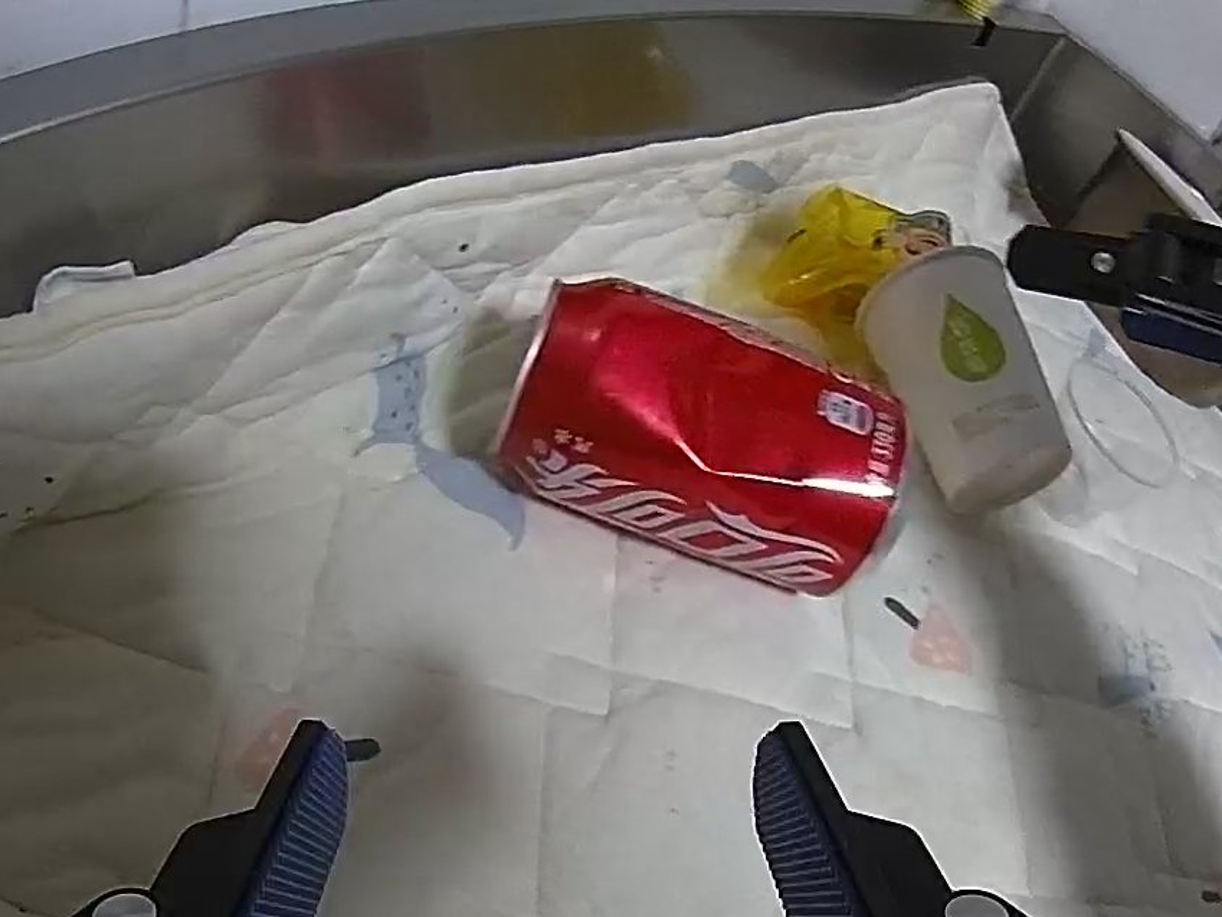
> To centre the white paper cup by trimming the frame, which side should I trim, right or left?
left
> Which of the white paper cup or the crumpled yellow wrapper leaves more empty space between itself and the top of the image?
the white paper cup
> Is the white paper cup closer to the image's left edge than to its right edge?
no
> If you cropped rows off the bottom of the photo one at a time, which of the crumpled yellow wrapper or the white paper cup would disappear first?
the white paper cup
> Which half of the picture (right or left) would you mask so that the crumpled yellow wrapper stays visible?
left
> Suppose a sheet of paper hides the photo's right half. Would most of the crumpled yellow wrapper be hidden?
yes
